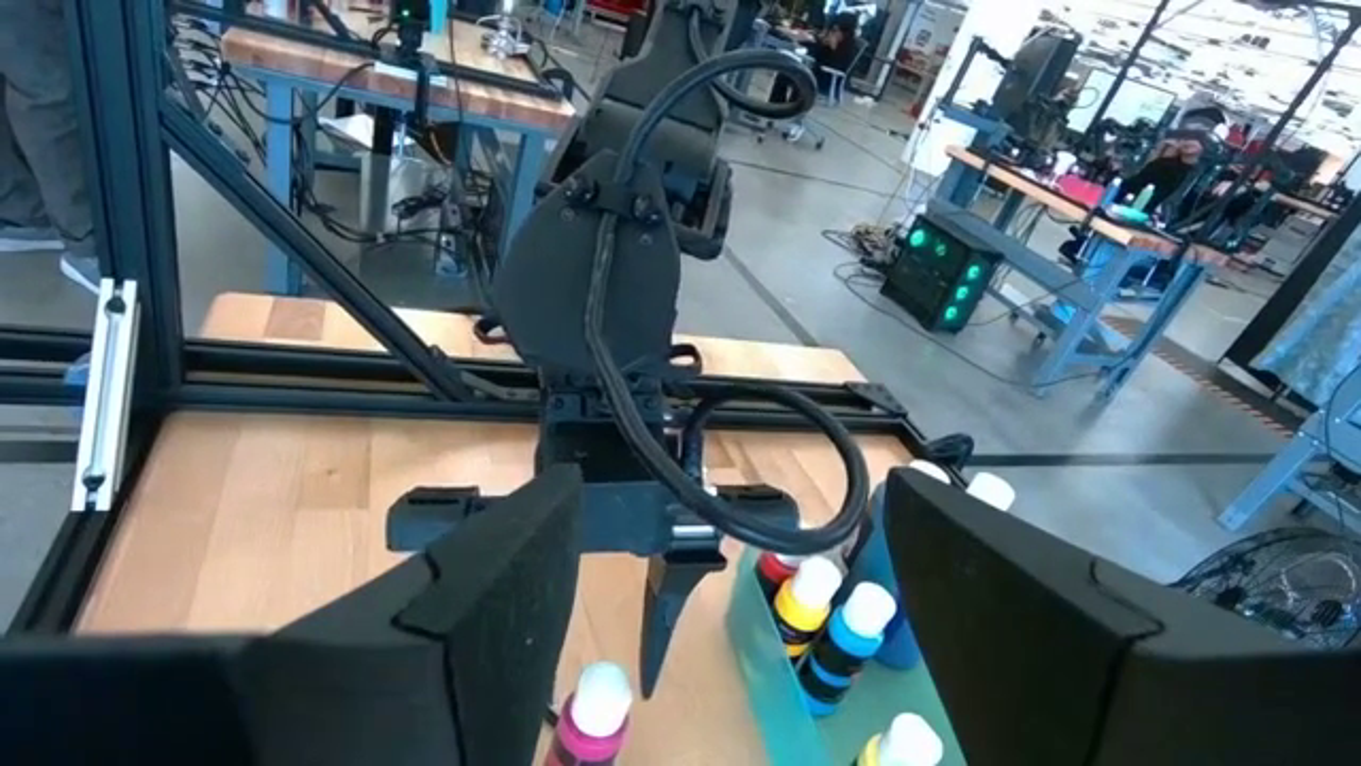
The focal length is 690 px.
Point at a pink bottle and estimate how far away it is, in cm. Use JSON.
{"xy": [592, 722], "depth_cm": 32.0}
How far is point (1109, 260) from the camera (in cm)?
315.1
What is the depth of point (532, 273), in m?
0.232
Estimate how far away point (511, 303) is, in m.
0.231
